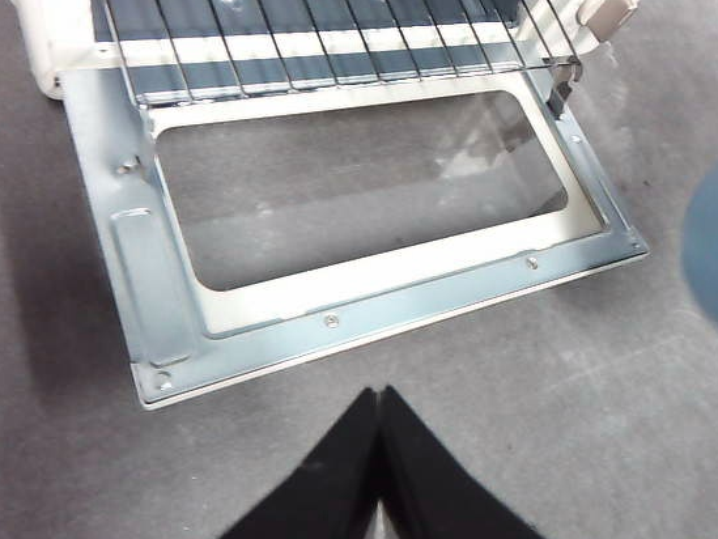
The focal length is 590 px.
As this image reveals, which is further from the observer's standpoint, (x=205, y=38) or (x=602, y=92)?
(x=602, y=92)

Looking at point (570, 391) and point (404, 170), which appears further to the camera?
point (404, 170)

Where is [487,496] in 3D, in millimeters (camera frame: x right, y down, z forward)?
(17, 30, 78)

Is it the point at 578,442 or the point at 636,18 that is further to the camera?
the point at 636,18

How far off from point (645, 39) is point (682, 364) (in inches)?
11.91

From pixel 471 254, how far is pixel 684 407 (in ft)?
0.590

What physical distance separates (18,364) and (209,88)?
6.34 inches

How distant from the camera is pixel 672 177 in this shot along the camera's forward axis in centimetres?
45.6

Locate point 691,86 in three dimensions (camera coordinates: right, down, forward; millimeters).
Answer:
(292, -160, 512)

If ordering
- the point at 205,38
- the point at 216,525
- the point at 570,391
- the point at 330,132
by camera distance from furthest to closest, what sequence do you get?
the point at 330,132 → the point at 570,391 → the point at 205,38 → the point at 216,525

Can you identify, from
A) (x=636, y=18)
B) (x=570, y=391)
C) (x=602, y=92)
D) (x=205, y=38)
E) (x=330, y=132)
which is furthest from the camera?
(x=636, y=18)

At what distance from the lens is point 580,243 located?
0.341m

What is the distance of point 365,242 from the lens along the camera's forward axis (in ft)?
1.149

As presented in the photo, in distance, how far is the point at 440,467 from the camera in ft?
0.281

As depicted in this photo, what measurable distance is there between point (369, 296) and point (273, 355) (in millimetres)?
57

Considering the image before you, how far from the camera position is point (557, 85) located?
1.284ft

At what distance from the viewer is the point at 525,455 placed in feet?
1.066

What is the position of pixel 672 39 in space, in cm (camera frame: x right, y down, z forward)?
(28.7, -21.0, 53.3)

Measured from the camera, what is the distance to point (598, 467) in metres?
0.335

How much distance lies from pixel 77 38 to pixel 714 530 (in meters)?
0.426

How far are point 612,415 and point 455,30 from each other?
25.5cm

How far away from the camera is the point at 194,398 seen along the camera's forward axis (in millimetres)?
287

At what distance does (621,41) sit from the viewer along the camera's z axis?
20.01 inches
